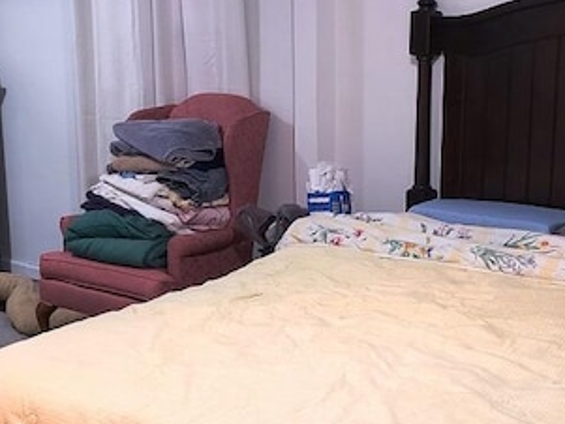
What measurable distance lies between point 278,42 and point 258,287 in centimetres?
159

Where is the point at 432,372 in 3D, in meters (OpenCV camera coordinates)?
(0.32, 0.34, 2.09)

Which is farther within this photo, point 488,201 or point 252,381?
point 488,201

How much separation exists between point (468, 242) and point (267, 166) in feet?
4.45

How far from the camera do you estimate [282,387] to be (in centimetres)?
202

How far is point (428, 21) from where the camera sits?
362 centimetres

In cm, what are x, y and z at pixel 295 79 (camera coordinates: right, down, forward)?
(5, -52, 395)

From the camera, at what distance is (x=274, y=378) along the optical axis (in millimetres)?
2077

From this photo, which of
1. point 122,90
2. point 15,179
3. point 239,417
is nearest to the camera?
point 239,417

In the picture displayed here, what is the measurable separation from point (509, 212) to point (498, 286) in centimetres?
57

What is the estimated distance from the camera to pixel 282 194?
423 centimetres

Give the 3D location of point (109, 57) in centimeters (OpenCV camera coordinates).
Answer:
(-79, -71, 463)

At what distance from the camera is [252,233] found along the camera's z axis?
12.4 ft

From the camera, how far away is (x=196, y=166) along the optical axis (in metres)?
4.03

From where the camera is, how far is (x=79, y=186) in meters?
5.09

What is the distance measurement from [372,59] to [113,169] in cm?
116

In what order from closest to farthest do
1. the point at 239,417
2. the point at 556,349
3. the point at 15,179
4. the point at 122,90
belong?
the point at 239,417
the point at 556,349
the point at 122,90
the point at 15,179

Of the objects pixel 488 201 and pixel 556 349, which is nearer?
pixel 556 349

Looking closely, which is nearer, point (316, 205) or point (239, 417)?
point (239, 417)

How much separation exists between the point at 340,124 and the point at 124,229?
0.96 meters

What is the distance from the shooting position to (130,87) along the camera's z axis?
181 inches

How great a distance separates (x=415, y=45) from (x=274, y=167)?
2.92ft

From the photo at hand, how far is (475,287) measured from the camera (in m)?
2.76
